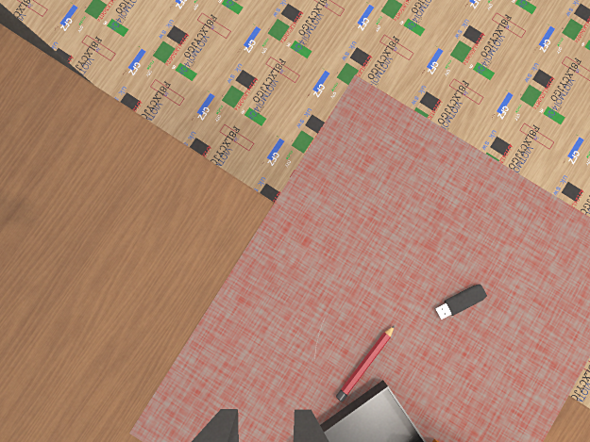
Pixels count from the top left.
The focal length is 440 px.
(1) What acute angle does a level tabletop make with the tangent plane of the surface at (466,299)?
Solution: 1°
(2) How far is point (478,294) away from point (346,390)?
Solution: 6 inches
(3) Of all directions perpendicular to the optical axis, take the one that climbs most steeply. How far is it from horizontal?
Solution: 4°
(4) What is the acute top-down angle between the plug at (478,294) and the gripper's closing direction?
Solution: 26°
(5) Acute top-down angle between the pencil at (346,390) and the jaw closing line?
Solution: 52°
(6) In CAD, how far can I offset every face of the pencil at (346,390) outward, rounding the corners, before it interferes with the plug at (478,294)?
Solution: 2 inches
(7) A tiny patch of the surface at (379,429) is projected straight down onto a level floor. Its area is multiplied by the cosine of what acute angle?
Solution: 0°
